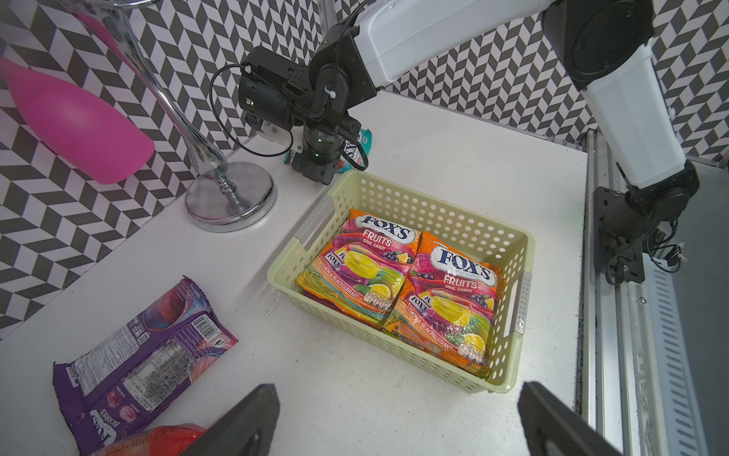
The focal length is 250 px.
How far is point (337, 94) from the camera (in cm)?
29.2
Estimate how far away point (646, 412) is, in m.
0.312
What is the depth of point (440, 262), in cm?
35.0
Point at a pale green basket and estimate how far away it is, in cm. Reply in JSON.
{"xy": [494, 243], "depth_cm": 37.7}
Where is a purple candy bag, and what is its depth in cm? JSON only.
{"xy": [120, 385], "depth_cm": 28.9}
